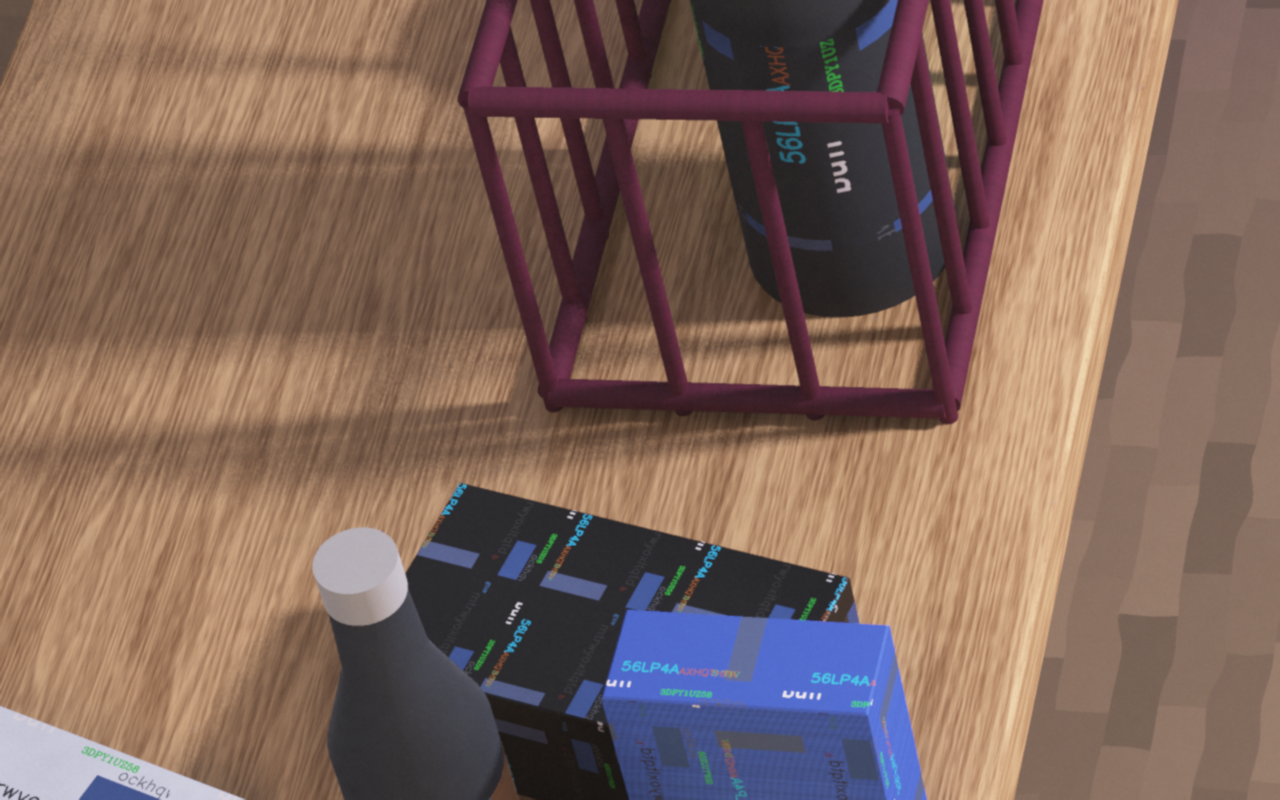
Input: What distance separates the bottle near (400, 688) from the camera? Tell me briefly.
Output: The bottle near (400, 688) sits about 1.91m away.
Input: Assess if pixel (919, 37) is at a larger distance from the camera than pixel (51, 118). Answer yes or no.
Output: No.
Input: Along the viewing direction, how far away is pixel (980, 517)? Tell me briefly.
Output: 2.15m.
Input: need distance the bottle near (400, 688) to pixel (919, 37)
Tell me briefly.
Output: The distance is about 0.35m.
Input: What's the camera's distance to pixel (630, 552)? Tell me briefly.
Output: Estimated at 2.09m.
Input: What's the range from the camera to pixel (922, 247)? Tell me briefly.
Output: Roughly 2.12m.
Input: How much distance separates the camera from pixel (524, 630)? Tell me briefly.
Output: Looks like 2.07m.
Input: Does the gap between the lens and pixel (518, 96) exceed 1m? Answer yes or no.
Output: Yes.
